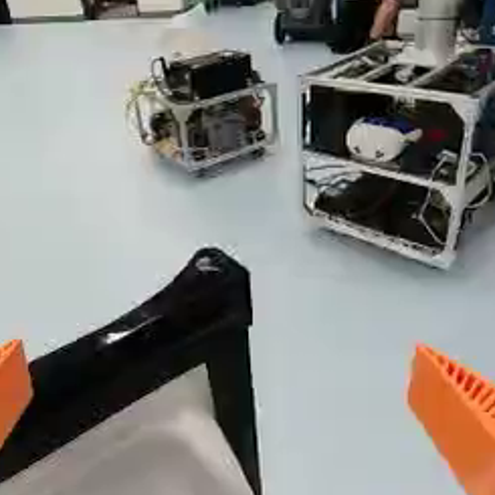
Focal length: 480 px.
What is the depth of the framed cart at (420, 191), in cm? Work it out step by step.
Real span ≈ 54.3 cm
Edges: (419, 259), (423, 73)
Span in the image = √((423 - 419)² + (259 - 73)²) = 186 px
Distance = focal length × real span / span in the image = 480 × 54.3 / 186 = 140.1 cm
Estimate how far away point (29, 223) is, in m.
2.02
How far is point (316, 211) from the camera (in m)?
1.72
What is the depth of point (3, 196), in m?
2.27
